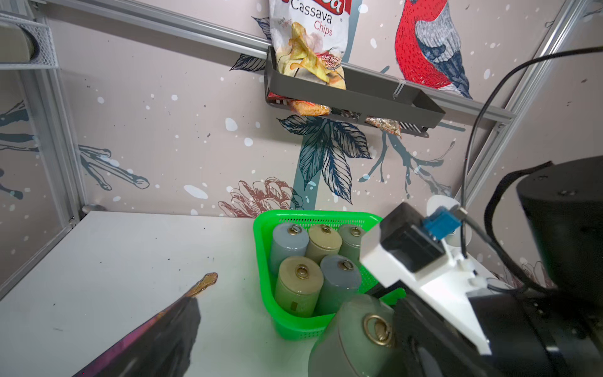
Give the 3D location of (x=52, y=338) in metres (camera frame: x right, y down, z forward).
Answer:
(-0.344, 0.203, 0.296)

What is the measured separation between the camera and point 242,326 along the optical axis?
14.32 inches

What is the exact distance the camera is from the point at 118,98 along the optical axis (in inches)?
18.63

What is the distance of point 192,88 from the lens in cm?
50.0

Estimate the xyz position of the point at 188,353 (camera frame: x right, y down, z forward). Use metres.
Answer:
(-0.044, 0.065, 0.086)

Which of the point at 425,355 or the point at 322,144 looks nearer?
the point at 425,355

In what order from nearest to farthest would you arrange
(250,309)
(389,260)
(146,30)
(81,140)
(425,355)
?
(425,355), (389,260), (250,309), (146,30), (81,140)

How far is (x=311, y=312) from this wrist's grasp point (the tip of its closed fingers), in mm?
323

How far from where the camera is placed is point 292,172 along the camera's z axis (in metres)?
0.653

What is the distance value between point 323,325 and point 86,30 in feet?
2.158

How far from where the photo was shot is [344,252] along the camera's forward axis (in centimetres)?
49.4

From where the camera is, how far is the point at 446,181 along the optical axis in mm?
831

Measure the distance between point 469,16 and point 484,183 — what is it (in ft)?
1.676

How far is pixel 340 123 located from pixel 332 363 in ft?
1.809

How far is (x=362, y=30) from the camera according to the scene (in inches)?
20.65

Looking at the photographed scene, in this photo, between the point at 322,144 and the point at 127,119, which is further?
the point at 322,144

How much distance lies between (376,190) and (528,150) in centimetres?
46.1

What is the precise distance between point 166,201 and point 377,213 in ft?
2.329

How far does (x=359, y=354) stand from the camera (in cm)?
16.9

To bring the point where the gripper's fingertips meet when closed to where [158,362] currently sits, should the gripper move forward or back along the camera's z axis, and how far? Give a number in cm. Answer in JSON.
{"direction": "back", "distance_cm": 2.7}

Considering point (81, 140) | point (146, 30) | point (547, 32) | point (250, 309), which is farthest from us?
point (547, 32)

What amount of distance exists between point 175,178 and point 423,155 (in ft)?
2.633

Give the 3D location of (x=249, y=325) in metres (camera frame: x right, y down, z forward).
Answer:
(-0.084, 0.230, 0.367)

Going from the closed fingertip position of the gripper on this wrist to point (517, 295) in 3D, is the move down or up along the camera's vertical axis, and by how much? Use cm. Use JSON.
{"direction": "down", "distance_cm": 2.4}

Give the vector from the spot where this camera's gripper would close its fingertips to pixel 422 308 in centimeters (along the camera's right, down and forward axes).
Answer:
(4.9, -0.4, -1.2)

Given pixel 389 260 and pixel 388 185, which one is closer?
pixel 389 260

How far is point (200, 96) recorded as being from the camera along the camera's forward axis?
1.673 feet
